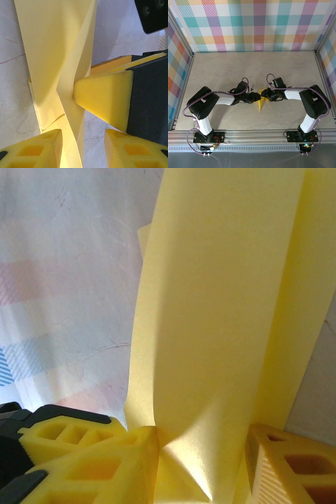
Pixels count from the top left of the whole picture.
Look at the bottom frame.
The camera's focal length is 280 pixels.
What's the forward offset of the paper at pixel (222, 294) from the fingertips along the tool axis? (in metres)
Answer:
0.005
